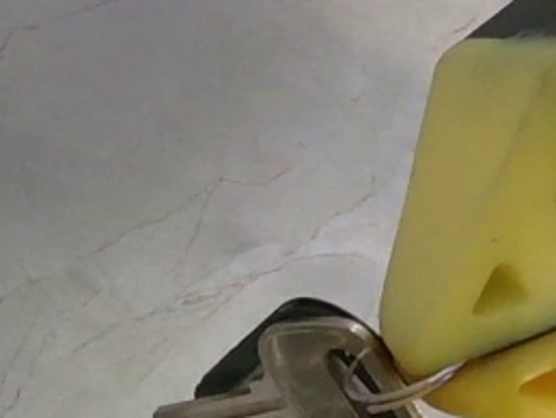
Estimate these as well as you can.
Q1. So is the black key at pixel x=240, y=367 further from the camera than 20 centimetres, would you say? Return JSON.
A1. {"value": false}

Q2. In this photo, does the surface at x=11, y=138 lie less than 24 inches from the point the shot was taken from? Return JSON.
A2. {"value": true}

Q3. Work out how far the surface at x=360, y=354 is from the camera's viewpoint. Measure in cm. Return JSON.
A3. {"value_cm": 9.8}

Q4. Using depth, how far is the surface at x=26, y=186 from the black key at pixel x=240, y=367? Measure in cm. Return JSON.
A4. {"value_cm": 17.1}

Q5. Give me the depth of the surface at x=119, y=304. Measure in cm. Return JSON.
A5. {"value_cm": 25.9}

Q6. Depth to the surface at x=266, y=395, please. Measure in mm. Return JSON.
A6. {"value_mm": 109}

